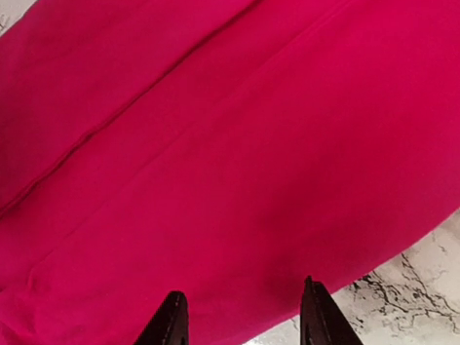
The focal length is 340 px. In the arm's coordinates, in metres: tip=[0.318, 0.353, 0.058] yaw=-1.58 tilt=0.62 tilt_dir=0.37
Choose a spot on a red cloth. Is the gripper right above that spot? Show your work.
Red cloth: pixel (251, 97)
Where the gripper would land: (261, 270)
Offset right in the picture ~ -0.003 m
Offset up in the picture ~ 0.072 m
Picture right, in the arm's axes = (cos(yaw), sin(yaw)) = (cos(-1.58), sin(-1.58)) = (-0.009, -1.000)
Picture up, in the arm's axes = (-sin(yaw), cos(yaw)) = (1.000, -0.009)
Move = offset right * picture right + offset up * picture up = -0.003 * (-0.009, -1.000) + 0.072 * (1.000, -0.009) = (0.072, 0.002) m
New position = tip + move = (0.318, 0.353) + (0.072, 0.002) = (0.390, 0.355) m
Distance to move = sqrt(0.072**2 + 0.002**2) = 0.072 m
Lined up (within 0.02 m)? 0.072 >= 0.02, so no
